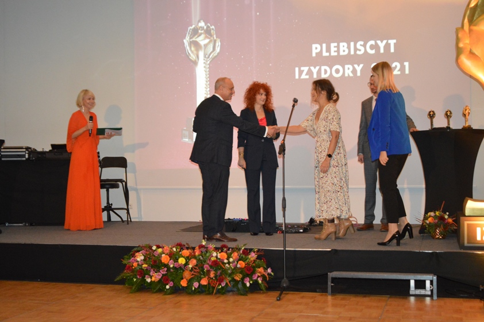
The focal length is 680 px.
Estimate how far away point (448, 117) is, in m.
7.800
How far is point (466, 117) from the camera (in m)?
7.630
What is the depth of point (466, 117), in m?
7.630
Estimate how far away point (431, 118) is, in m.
7.800
